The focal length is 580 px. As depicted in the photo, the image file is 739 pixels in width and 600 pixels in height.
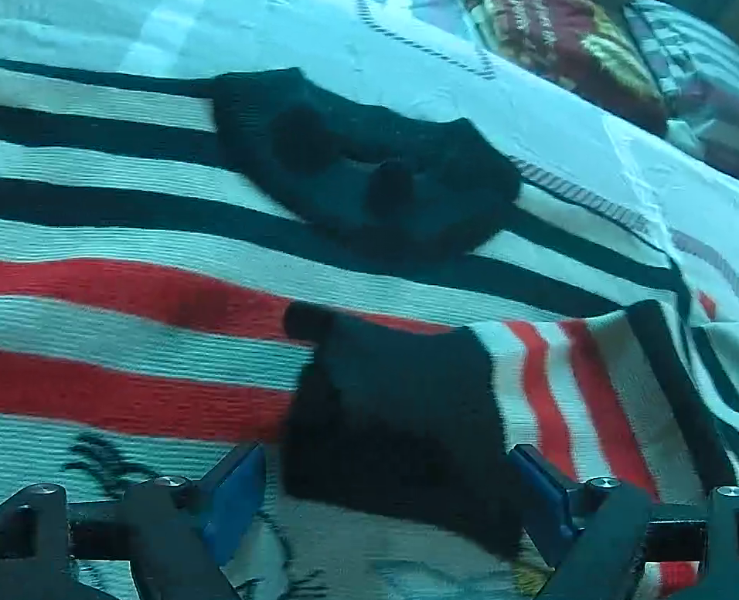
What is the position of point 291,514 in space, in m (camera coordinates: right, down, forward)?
(-0.022, 0.060, 0.154)

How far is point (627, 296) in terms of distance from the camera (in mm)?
289

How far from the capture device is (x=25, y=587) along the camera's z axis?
5.9 centimetres

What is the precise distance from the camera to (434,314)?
0.226m

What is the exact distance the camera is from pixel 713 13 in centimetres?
163.4

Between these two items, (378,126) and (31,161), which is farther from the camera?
(378,126)

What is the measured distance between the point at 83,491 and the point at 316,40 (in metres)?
0.289

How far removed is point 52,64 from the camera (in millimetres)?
228

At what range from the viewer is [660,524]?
8.6 centimetres

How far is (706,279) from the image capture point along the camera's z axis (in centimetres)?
36.6

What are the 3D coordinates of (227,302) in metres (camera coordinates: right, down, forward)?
(-0.046, 0.001, 0.184)

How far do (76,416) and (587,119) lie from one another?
1.404 feet

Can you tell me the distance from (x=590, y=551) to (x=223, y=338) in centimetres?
12.9

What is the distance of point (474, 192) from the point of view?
0.932 ft

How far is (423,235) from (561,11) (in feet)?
4.243

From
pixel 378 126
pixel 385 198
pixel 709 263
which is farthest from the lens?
pixel 709 263

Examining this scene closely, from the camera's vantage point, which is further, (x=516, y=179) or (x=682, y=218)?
(x=682, y=218)

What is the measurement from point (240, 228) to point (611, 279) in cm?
19.7

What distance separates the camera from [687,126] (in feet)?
4.194

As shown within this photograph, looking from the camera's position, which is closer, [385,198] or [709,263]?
[385,198]

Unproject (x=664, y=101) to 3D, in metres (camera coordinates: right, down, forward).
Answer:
(0.768, -0.529, 1.321)

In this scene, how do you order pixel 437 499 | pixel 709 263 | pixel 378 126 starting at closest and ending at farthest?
1. pixel 437 499
2. pixel 378 126
3. pixel 709 263

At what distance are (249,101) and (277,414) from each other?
0.148 metres
